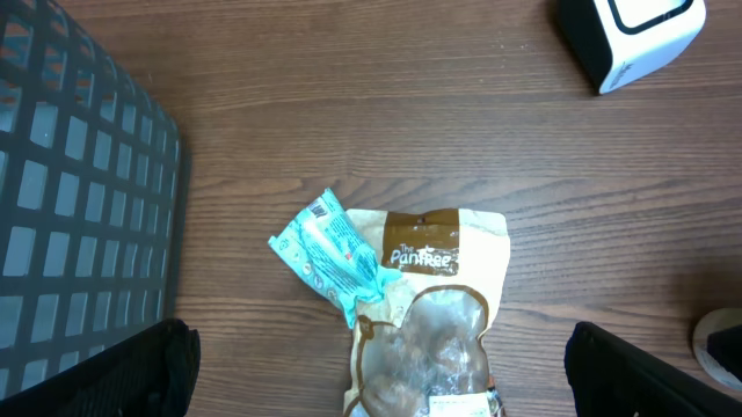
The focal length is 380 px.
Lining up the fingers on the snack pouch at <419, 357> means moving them 4.0 cm to the right and 17.9 cm down.
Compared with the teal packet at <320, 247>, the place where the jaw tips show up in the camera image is lower.
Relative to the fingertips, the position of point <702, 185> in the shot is higher.
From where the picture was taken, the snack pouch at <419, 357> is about 31.6 cm away.
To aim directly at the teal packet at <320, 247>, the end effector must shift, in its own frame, down.
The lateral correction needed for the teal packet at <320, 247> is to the left.
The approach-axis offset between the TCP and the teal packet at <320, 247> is 21.5 cm.
